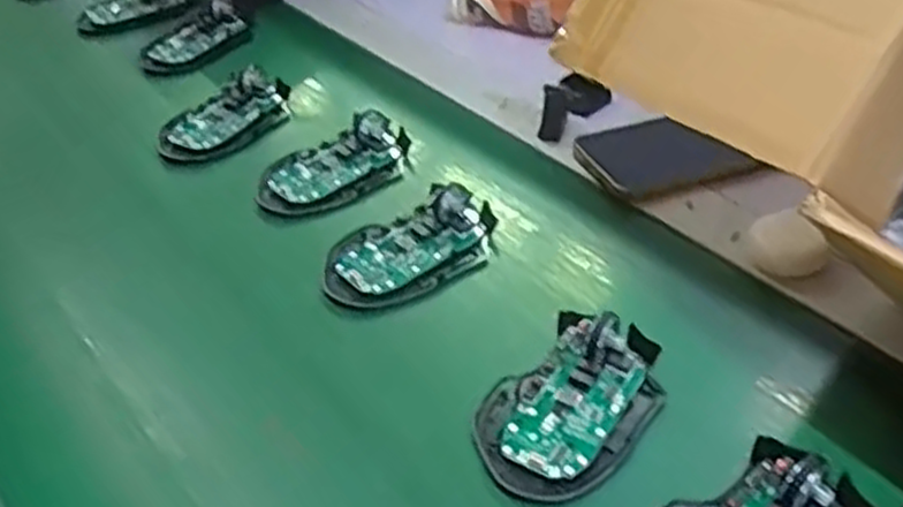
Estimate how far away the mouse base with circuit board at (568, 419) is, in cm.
42.9
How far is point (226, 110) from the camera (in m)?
0.643
